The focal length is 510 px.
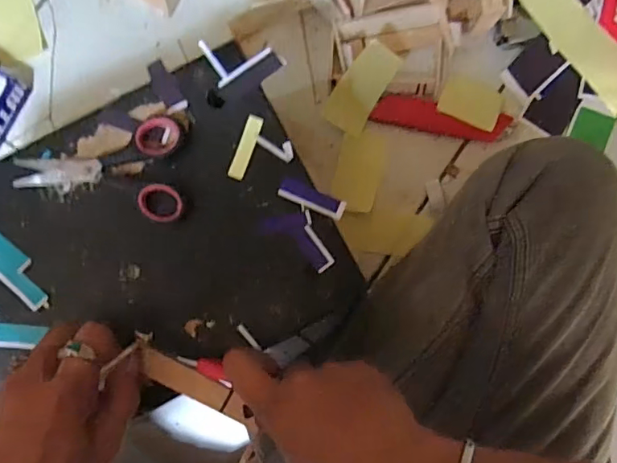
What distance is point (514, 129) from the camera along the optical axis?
49.5 cm

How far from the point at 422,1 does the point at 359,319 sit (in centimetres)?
30.5

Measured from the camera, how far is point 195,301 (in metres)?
0.375

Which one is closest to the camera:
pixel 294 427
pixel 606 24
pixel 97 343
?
pixel 294 427

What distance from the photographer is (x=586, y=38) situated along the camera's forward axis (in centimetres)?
47.4

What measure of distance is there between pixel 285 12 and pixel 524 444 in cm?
43.8

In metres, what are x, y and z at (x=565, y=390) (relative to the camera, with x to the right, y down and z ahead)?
(0.192, 0.118, 0.352)

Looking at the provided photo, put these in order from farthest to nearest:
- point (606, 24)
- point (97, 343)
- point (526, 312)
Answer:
point (606, 24) > point (526, 312) > point (97, 343)

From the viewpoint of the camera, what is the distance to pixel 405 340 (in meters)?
0.409

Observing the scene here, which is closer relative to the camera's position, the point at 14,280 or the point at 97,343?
the point at 97,343

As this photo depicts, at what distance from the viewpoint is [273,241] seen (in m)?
0.374

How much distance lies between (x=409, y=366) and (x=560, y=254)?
147mm

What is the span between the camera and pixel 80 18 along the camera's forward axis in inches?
21.16

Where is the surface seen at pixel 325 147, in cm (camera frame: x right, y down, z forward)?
(1.9, -7.8, 51.0)

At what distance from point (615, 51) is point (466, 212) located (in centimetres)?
23.6

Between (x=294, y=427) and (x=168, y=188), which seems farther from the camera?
(x=168, y=188)

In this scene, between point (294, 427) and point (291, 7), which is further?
point (291, 7)

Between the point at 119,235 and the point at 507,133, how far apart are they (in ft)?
1.173

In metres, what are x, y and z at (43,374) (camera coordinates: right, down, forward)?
(-0.150, 0.084, 0.309)

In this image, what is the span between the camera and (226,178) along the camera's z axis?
380 mm

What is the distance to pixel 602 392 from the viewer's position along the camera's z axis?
354mm

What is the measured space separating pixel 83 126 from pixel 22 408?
0.193 metres

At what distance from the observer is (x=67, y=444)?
29.8 centimetres
